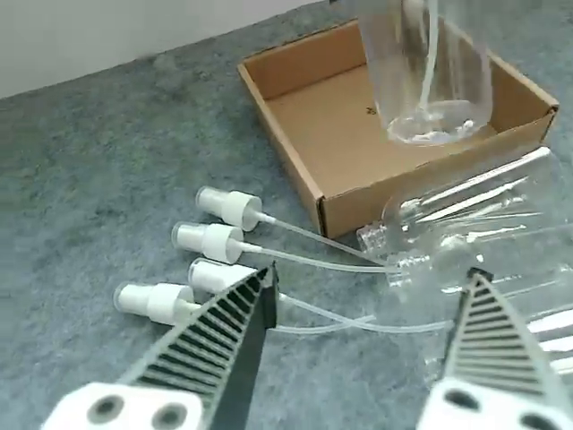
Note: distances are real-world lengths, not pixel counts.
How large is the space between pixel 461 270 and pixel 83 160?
292 millimetres

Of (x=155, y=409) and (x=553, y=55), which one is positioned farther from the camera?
(x=553, y=55)

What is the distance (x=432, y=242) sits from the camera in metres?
0.236

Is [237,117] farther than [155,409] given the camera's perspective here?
Yes

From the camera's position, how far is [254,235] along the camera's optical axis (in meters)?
0.260

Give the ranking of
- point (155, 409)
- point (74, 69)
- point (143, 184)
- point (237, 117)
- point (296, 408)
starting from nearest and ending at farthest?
point (155, 409) → point (296, 408) → point (143, 184) → point (237, 117) → point (74, 69)

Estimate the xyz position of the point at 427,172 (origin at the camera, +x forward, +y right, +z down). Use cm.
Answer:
(22.5, 7.8, -2.4)

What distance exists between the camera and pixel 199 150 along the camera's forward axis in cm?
31.7

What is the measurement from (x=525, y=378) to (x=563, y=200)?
20.3 cm

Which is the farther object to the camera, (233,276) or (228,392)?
(233,276)

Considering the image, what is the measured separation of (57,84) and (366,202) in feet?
1.144

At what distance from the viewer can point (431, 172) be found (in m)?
0.225

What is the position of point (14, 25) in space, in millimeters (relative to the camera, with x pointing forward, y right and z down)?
(360, -243, -170)

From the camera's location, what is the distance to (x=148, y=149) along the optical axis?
0.326 meters

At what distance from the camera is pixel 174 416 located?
0.246 feet

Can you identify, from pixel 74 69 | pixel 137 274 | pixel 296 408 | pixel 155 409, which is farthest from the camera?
pixel 74 69

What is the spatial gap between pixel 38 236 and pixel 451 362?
293 mm

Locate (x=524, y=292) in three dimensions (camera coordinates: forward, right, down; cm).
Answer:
(21.2, 12.4, 4.0)

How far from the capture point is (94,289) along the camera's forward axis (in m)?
0.255

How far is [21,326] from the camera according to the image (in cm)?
24.8

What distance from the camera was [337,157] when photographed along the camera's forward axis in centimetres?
28.8

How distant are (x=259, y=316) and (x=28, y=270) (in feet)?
0.740

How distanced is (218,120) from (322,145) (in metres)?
0.095
